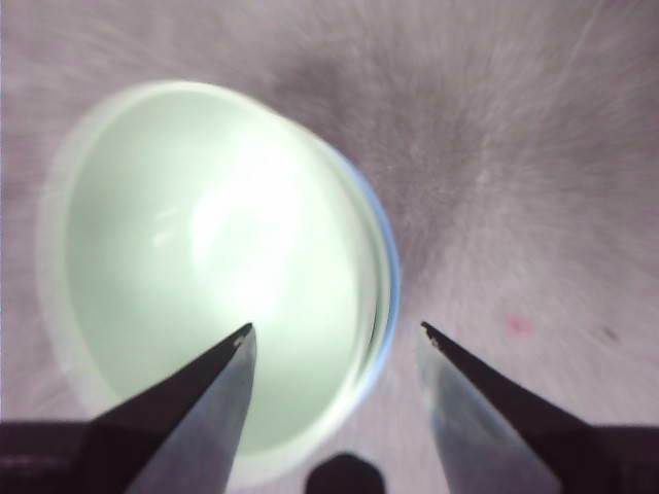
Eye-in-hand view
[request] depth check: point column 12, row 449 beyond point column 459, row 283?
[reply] no
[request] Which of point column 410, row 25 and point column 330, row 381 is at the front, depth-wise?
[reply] point column 330, row 381
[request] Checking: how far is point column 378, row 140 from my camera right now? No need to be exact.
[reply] 23 cm
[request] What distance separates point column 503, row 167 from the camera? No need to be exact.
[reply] 21 cm
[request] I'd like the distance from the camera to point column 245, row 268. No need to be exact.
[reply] 24 cm
